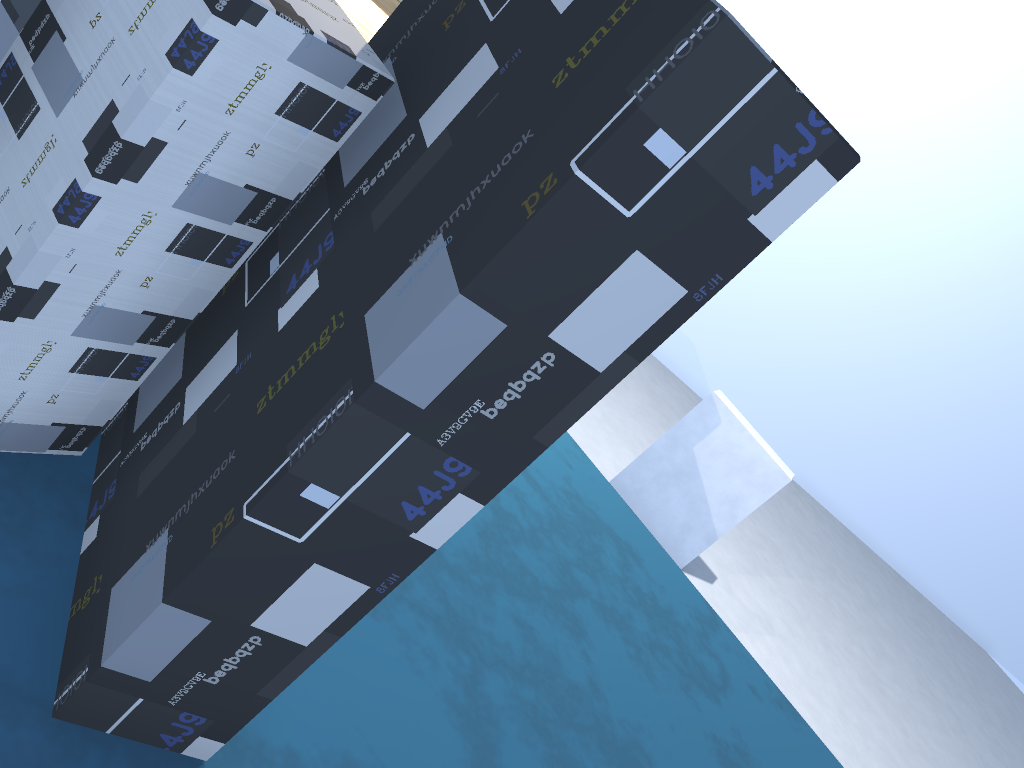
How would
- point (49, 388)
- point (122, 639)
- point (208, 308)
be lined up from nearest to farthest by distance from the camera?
point (122, 639) → point (49, 388) → point (208, 308)

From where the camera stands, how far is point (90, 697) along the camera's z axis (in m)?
0.30

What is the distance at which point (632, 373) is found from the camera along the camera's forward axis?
3.43m

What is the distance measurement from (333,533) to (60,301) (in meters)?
0.12

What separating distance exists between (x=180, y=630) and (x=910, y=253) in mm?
3698

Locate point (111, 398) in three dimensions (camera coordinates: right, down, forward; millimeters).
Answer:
(-150, 5, 375)

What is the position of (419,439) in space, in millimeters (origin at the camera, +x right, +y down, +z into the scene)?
(-25, 15, 268)

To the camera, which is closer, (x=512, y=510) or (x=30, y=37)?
(x=30, y=37)

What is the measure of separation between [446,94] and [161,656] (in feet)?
0.62

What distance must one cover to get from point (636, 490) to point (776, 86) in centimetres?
233.2

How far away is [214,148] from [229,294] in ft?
0.25

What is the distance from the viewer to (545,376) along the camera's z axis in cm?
26.3

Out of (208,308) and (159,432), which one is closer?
(159,432)

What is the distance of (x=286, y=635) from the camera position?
0.30 metres

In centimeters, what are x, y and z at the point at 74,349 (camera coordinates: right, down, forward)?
(-15.0, -1.2, 34.4)

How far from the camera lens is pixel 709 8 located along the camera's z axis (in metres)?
0.22

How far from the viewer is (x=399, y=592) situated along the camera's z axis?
483mm

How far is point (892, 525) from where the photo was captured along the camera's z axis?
13.587ft

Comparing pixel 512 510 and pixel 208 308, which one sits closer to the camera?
pixel 208 308

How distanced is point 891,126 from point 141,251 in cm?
349.8

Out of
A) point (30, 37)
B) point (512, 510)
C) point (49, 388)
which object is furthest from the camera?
point (512, 510)

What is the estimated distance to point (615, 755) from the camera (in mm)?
520

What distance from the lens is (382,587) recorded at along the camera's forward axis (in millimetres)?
301
